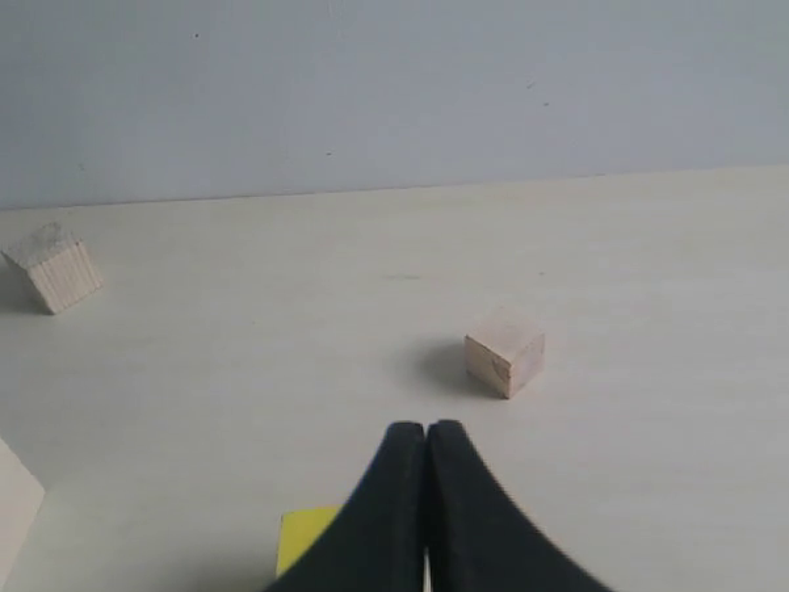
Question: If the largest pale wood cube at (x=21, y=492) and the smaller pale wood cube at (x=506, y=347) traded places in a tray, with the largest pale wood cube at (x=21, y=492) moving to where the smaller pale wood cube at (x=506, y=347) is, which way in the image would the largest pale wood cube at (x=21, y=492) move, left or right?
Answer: Right.

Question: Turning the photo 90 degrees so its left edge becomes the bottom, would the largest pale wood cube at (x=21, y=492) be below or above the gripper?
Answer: Below.

